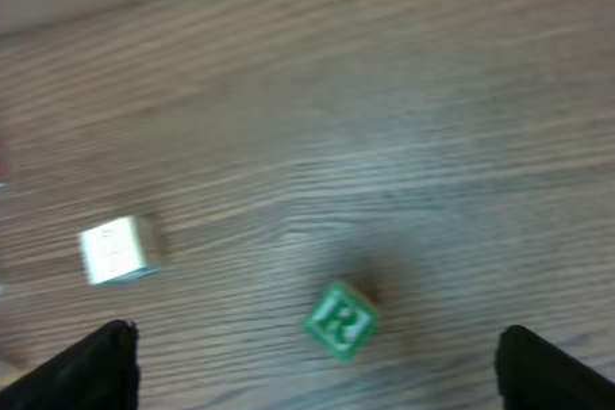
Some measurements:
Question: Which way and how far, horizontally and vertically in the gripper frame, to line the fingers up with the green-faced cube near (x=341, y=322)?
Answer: Move the gripper 0.5 cm to the right and 8.1 cm down.

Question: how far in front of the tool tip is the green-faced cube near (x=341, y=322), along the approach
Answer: The green-faced cube near (x=341, y=322) is 9.8 cm ahead.

